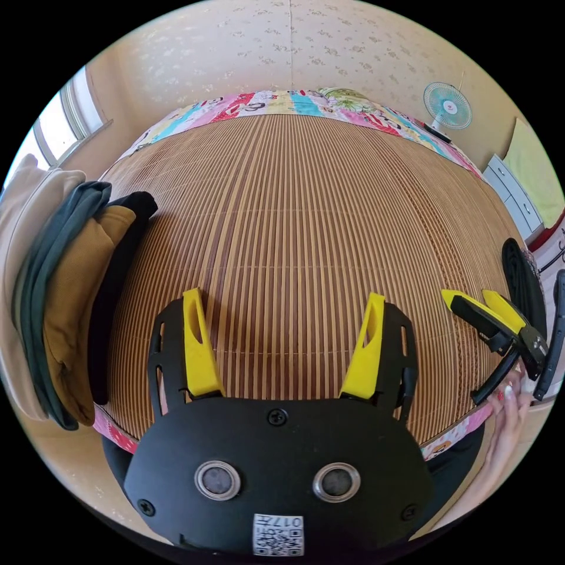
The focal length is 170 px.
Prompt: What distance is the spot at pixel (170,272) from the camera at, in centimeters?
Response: The depth is 14.9 centimeters.

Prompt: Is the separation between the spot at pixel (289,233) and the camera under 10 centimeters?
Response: no

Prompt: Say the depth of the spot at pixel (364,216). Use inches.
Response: 6.6 inches, roughly.

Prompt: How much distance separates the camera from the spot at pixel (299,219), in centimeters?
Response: Roughly 16.7 centimeters.

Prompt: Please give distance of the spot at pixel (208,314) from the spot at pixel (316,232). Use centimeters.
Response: approx 12.8 centimeters

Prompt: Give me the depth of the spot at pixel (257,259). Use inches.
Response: The depth is 5.9 inches.

